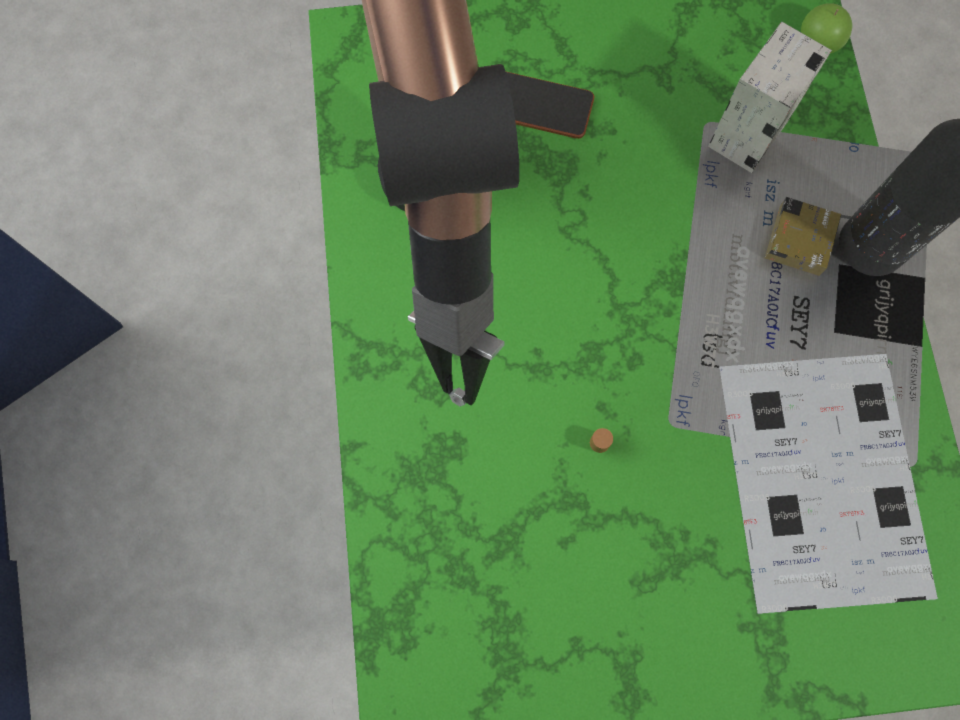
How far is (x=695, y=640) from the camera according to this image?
1022 millimetres

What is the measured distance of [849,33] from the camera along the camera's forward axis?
118.6 centimetres

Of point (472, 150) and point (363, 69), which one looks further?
point (363, 69)

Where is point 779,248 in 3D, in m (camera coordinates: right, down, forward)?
(0.378, -0.141, 1.121)

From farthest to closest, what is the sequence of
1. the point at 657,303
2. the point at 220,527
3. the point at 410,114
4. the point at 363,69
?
the point at 220,527 → the point at 363,69 → the point at 657,303 → the point at 410,114

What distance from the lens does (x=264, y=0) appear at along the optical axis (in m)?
2.25

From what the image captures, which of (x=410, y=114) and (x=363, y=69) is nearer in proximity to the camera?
(x=410, y=114)

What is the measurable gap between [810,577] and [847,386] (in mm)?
240

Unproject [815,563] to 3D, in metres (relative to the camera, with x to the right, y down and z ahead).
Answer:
(0.394, 0.239, 1.043)

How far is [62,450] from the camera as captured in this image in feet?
6.37

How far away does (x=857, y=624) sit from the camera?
1025 mm

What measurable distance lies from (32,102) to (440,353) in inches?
72.02

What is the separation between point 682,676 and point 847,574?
0.23 meters

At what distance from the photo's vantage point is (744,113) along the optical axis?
108.6 centimetres

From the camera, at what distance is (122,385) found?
6.496ft

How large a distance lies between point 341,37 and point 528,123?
29.5 centimetres

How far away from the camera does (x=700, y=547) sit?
1.05 metres
